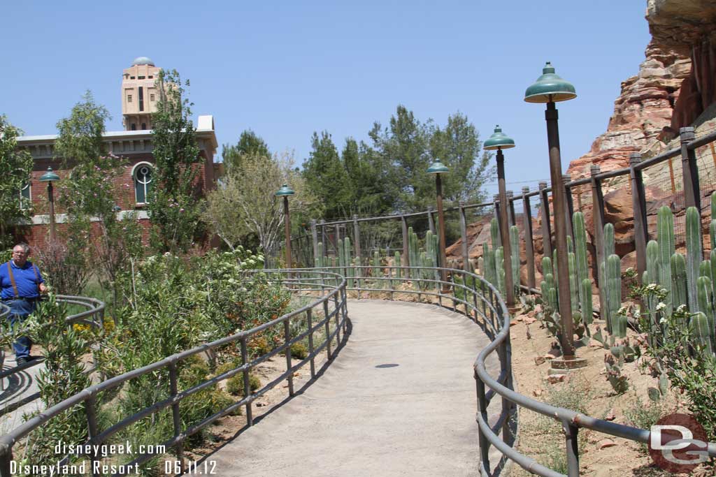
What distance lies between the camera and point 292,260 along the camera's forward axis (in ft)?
116

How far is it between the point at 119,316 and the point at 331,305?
29.9 feet

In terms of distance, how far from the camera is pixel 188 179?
131 ft

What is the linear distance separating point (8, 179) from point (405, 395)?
107ft

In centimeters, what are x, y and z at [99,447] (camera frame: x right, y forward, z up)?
(-181, 538, -147)

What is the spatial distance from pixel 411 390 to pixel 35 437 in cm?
550

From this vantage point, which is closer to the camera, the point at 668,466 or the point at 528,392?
the point at 668,466

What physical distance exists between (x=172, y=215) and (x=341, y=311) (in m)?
24.3

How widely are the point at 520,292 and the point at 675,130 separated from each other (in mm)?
11165

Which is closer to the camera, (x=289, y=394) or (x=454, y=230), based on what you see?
(x=289, y=394)

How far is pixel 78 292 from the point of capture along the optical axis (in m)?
19.6

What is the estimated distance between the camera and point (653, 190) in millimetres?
14180

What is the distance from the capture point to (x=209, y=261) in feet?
50.9

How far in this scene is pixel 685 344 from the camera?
8.18m

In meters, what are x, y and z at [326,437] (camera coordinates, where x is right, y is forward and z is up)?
(-0.32, 7.97, -2.07)

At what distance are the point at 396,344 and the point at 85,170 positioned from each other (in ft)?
88.4

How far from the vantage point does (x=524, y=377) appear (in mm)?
10984

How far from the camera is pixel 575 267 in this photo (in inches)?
510

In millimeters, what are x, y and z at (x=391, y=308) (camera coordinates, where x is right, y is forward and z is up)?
(925, 20906, -1907)

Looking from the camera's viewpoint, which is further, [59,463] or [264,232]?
[264,232]

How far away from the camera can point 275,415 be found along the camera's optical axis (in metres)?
8.87

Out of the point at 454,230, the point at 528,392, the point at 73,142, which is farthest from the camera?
the point at 454,230

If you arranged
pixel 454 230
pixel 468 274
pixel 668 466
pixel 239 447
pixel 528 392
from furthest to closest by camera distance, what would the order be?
pixel 454 230, pixel 468 274, pixel 528 392, pixel 239 447, pixel 668 466
